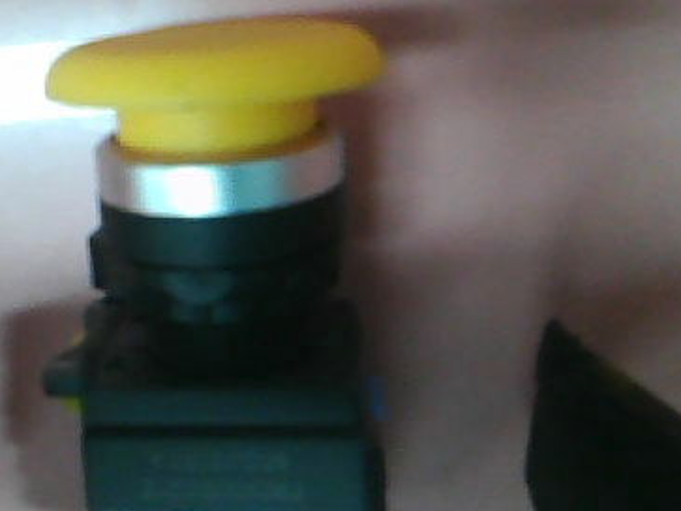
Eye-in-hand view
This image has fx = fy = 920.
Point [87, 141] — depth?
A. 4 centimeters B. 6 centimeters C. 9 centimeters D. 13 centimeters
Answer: D
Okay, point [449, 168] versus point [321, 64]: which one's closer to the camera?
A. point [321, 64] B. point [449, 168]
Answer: A
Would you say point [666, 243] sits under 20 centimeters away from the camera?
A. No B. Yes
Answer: B
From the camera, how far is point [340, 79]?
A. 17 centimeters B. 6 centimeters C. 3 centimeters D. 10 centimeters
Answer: D
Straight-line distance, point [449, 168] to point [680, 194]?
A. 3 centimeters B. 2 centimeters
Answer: A
